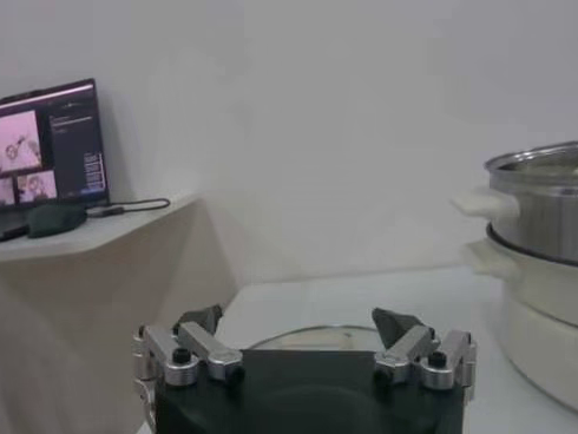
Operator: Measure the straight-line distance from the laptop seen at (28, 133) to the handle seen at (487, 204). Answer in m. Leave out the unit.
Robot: 0.879
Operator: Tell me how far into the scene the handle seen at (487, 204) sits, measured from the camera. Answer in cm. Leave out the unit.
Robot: 36.7
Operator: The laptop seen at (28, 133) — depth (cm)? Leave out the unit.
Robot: 81.7
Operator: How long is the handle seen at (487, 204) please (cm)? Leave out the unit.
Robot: 6.3
